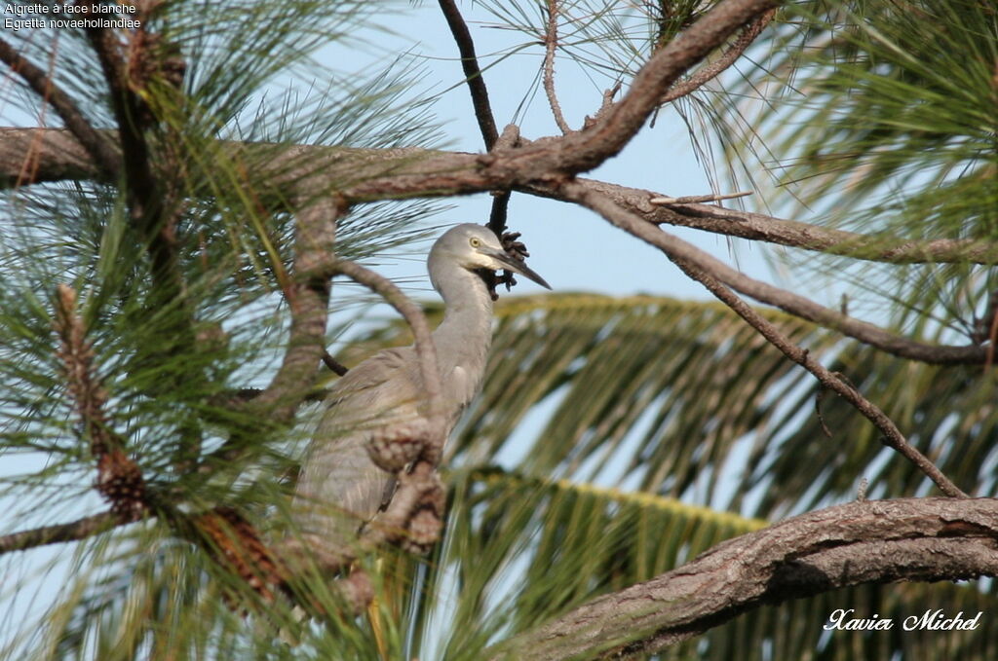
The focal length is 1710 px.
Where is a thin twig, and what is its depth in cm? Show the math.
Location: (757, 323)
Endpoints: (572, 182), (964, 494)
Span in the image = √((964 - 572)² + (494 - 182)²) = 501 px
True span ≈ 51.5 cm
Depth = focal length × true span / span in the image = 1710 × 51.5 / 501 = 175.8 cm
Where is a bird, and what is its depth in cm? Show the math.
Location: (400, 394)
Endpoints: (303, 537), (498, 238)
Span in the image = √((498 - 303)² + (537 - 238)²) = 357 px
True span ≈ 44.6 cm
Depth = focal length × true span / span in the image = 1710 × 44.6 / 357 = 213.6 cm
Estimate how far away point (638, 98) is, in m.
1.466
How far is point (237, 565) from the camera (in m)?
1.383
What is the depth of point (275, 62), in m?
1.460
